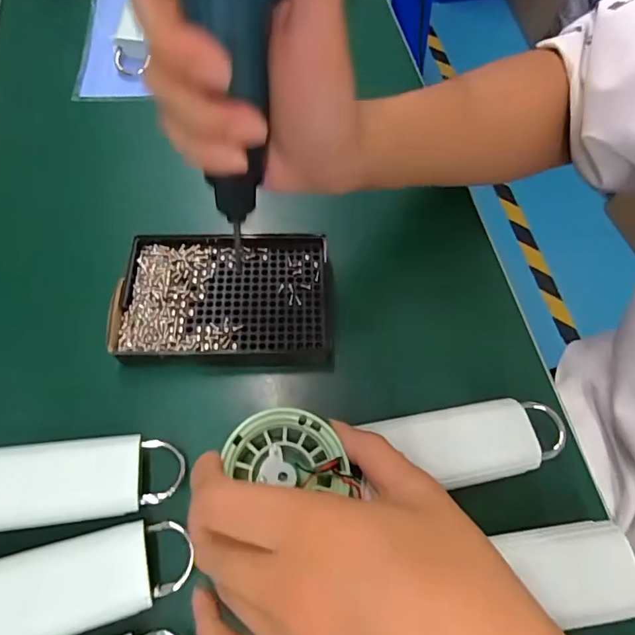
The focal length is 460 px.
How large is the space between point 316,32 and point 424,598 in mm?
209

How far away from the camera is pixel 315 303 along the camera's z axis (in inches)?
12.44

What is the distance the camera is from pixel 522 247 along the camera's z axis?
113.8 centimetres

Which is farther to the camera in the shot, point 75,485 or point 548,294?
point 548,294

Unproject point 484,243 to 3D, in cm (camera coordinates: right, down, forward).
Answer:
(12.5, -5.6, 34.8)

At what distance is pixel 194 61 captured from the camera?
0.548 feet

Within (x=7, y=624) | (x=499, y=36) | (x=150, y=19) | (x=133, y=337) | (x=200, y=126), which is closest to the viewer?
(x=150, y=19)

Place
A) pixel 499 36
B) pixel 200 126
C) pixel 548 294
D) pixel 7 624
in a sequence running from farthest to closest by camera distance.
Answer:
pixel 499 36, pixel 548 294, pixel 7 624, pixel 200 126

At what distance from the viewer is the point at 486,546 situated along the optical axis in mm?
186

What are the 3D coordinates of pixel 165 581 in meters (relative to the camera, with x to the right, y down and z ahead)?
(-0.081, 0.138, 0.250)

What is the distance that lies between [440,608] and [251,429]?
0.113m

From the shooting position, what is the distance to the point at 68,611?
23.6 cm

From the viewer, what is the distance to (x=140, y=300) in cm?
30.8

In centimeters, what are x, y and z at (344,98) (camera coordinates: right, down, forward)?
(1.1, -9.4, 19.3)

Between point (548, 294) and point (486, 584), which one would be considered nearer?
point (486, 584)

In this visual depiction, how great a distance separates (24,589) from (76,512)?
39 millimetres

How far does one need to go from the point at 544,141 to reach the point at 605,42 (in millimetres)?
66

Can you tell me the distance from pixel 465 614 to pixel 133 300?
251 mm

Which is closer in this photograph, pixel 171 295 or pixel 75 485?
pixel 75 485

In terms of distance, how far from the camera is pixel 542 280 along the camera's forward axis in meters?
1.131

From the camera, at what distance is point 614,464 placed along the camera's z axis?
35.6 centimetres

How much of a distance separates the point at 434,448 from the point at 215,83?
8.37 inches

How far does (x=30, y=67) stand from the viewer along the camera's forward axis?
55.9 cm
